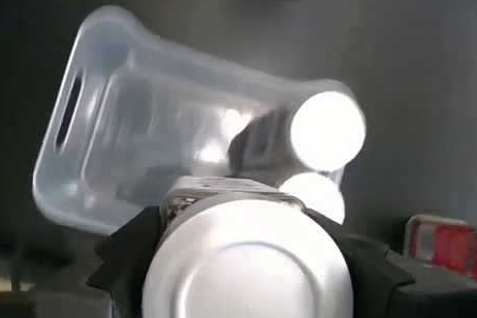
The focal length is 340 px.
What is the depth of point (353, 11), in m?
0.33
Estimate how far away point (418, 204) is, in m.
0.33
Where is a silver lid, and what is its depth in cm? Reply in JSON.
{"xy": [171, 248], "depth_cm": 7.1}
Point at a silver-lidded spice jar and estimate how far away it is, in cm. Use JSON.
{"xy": [244, 283], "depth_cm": 7.0}
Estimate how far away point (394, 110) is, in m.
0.33
